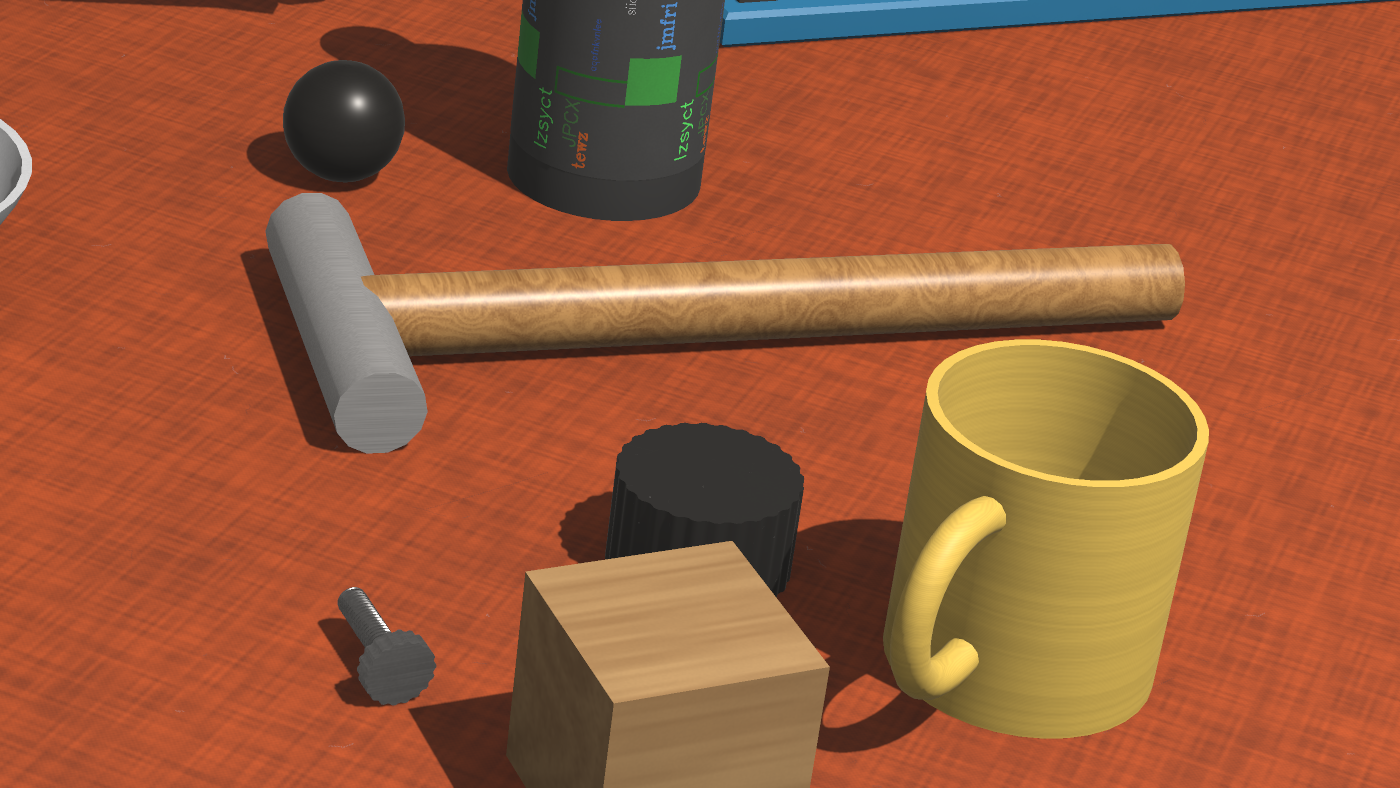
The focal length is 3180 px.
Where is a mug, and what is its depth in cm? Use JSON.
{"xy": [1039, 542], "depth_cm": 79.3}
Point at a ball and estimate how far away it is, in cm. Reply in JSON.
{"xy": [343, 121], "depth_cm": 102.2}
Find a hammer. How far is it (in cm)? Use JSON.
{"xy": [663, 305], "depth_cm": 96.1}
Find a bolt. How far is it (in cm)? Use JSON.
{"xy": [386, 652], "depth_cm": 79.3}
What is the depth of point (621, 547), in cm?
85.7
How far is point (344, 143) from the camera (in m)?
1.024
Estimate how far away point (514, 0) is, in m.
1.192
